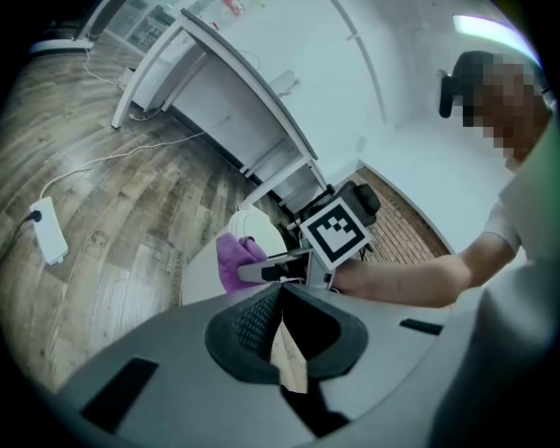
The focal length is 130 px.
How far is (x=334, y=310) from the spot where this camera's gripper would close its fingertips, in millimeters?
54

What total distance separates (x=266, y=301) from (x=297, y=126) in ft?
2.83

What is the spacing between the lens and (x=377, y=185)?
148.1 cm

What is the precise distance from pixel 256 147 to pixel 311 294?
5.397 ft

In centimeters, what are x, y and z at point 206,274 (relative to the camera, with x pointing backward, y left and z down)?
(-33.6, 20.8, 16.0)

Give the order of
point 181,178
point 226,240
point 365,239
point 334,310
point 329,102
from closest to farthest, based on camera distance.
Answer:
point 334,310 → point 365,239 → point 226,240 → point 181,178 → point 329,102

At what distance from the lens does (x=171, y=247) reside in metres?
0.47

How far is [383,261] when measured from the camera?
110.9 centimetres

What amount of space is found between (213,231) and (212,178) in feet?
1.75

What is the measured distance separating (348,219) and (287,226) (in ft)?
5.61

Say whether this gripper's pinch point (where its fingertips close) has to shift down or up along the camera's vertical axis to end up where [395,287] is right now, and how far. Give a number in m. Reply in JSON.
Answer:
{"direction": "down", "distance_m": 0.041}

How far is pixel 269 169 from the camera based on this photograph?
1.66 meters

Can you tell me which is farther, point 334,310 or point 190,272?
point 190,272

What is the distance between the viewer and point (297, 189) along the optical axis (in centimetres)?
200.0

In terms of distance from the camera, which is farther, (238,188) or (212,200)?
(238,188)

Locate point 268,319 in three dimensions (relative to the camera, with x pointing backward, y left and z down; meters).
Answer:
(-0.083, 0.008, 0.074)

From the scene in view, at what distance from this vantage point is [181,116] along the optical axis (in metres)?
0.97

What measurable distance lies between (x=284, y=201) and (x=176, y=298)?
1838mm

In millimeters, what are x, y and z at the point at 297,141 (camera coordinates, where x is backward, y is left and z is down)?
(-772, -116, -494)

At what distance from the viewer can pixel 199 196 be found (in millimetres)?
789

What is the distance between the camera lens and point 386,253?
112.5cm

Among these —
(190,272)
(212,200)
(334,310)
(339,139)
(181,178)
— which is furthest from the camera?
(339,139)

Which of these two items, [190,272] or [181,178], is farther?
[181,178]

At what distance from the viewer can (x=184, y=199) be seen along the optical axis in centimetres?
67.1

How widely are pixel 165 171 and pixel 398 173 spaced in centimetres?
221.7

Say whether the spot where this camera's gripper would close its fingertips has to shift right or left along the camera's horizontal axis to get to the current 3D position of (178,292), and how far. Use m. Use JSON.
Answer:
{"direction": "left", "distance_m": 0.400}

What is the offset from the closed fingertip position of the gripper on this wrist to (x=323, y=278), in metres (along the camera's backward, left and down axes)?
(-0.031, -0.042, 0.016)
